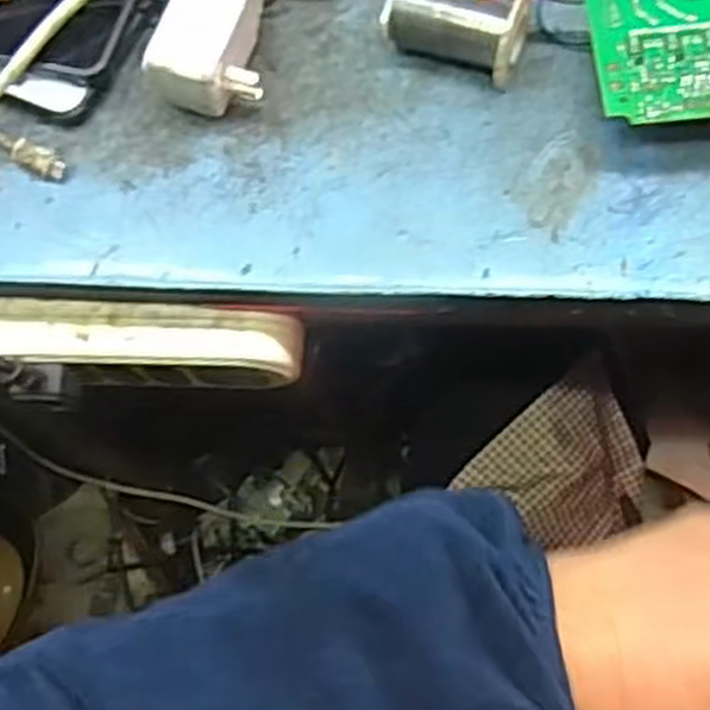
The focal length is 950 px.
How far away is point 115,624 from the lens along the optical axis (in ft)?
1.106

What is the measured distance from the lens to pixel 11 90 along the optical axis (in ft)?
1.458

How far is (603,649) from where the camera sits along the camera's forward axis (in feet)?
0.961

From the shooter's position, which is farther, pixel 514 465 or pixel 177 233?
pixel 514 465

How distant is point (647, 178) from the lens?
0.408m

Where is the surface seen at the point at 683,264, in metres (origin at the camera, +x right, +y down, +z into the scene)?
(0.140, -0.039, 0.393)

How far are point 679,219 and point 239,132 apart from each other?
0.204 metres

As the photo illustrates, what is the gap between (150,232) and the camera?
0.426 metres

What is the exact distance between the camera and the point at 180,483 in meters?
1.207

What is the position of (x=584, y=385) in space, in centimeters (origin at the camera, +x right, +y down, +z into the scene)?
(16.4, 2.1, 66.9)

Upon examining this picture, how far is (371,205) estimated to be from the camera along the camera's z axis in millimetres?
418

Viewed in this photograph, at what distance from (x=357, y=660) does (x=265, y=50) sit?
293mm

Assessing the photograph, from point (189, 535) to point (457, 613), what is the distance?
904mm

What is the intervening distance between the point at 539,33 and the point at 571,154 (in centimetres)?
7.0

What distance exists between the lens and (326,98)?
0.441m

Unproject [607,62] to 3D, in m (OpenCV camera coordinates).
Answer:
(0.109, -0.126, 0.393)

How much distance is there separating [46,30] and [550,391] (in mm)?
394

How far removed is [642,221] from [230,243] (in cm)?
18.1

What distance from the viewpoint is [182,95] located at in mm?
418

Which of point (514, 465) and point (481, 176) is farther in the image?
point (514, 465)
